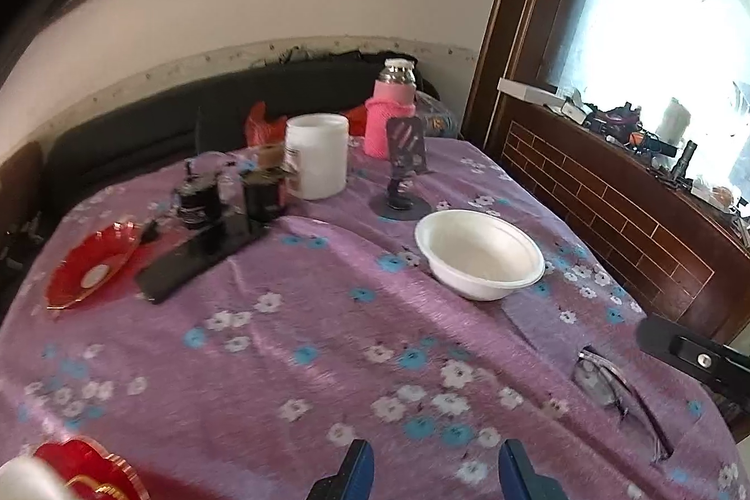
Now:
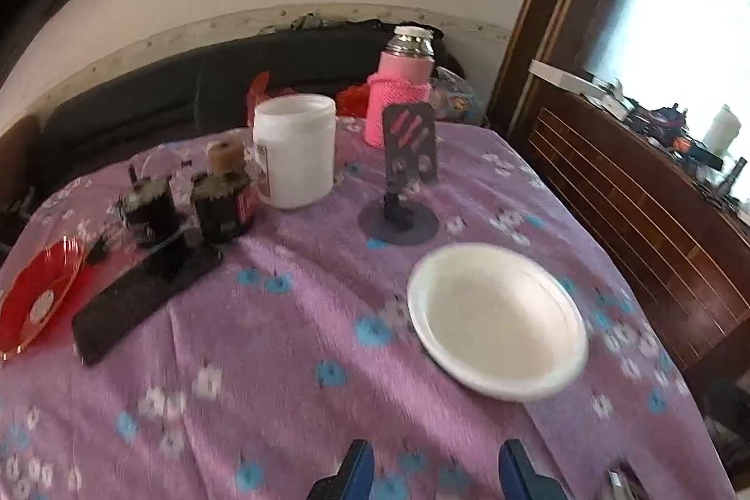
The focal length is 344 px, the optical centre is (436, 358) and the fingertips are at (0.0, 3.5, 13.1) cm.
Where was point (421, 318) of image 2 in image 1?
[426, 246]
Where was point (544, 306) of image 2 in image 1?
[512, 246]
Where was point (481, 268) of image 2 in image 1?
[466, 223]
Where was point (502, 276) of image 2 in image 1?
[481, 228]
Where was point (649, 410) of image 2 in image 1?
[608, 321]
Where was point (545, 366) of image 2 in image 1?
[515, 278]
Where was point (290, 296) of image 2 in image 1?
[327, 249]
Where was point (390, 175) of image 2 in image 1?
[393, 168]
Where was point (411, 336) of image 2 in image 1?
[419, 267]
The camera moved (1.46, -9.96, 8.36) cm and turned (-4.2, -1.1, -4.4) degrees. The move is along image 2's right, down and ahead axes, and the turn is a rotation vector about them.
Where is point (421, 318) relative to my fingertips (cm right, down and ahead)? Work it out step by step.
In image 1: (426, 246)
Lens distortion: small
Without the rotation = (426, 246) rotated by (4.2, 1.1, 4.4) degrees = (442, 217)
Parallax in y = 217 − 318 = -101 px
Pixels from centre = 217 − 358 = -141 px
Depth = (focal length × move down − pixels from centre × move ahead) / parallax = (344 × (-9.96) − (-141) × 8.36) / (-101) = (-3426.24 − (-1178.76)) / (-101) = -2247.48 / (-101) = 22.3 cm
Right of the camera = (x − centre x) × depth / focal length = (421 − 436) × 22.3 / 344 = -1.0 cm
Down from the camera = (y − centre y) × depth / focal length = (318 − 358) × 22.3 / 344 = -2.6 cm
From the fingertips = (right, down, depth) − fingertips = (-1.0, -2.6, 22.3) − (0.0, 3.5, 13.1) = (-1.0, -6.1, 9.2) cm
Between the fingers? no
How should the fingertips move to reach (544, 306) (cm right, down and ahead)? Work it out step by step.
In image 1: (512, 246)
Lens distortion: too large to triangulate
Estimated depth ≈ 26.4 cm
Right of the camera ≈ 8.6 cm
Down from the camera ≈ -4.1 cm
From the fingertips = (right, down, depth) − fingertips = (8.6, -4.1, 26.4) − (0.0, 3.5, 13.1) = (8.6, -7.6, 13.3) cm
Between the fingers? no
